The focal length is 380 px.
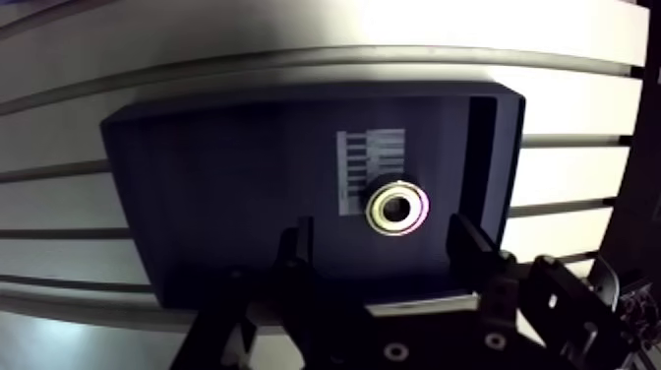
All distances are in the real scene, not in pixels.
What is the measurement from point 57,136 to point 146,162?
72 millimetres

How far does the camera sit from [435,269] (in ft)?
0.769

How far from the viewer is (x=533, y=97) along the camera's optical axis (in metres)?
0.188

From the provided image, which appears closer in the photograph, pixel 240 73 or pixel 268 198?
pixel 240 73

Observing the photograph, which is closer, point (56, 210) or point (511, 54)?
point (511, 54)

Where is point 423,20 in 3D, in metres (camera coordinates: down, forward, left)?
(-0.085, 0.171, -0.054)

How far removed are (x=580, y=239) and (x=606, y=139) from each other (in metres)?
0.080

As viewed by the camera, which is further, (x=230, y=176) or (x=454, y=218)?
(x=230, y=176)

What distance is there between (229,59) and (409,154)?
107mm

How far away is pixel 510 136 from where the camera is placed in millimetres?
169

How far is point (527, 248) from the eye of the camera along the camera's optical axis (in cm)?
23.9

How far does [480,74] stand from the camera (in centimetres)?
18.4

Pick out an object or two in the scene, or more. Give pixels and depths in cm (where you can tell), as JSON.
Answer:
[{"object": "dark flat rectangular plate", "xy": [226, 198], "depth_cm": 21.1}, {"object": "small shiny metal ring bearing", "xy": [397, 207]}]

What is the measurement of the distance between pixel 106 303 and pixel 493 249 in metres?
0.282

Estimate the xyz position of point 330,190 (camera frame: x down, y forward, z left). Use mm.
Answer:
(1, 208, -8)

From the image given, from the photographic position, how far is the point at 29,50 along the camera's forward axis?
170mm

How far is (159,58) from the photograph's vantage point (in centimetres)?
17.8

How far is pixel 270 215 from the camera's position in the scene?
8.50 inches
